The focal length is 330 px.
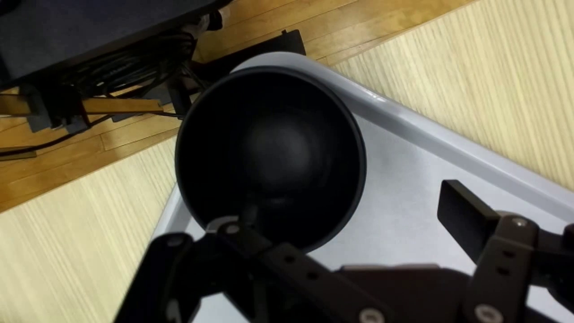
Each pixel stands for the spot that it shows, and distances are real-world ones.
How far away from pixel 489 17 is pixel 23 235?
44.3 centimetres

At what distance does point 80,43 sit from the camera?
0.224m

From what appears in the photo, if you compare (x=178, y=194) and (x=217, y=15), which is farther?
(x=217, y=15)

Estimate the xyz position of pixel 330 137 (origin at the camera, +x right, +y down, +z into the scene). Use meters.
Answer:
(0.029, -0.014, 0.236)

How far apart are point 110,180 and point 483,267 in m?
0.297

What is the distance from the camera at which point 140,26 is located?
21.6 centimetres

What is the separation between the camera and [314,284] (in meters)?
0.079

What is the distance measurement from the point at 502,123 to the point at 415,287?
0.210 meters

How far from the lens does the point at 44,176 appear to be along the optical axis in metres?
1.166

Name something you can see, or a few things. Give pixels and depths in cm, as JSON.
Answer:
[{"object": "black bowl", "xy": [278, 152], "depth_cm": 25.5}]

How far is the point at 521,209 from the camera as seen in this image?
248mm

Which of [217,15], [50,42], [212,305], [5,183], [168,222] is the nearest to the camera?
[50,42]

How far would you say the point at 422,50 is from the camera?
0.243m

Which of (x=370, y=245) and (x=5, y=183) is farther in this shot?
(x=5, y=183)

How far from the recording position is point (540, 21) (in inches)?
9.06

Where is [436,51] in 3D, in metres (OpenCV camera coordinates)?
(0.108, -0.079, 0.242)

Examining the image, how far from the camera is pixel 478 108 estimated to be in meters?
0.244

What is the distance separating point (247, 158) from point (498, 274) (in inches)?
7.70
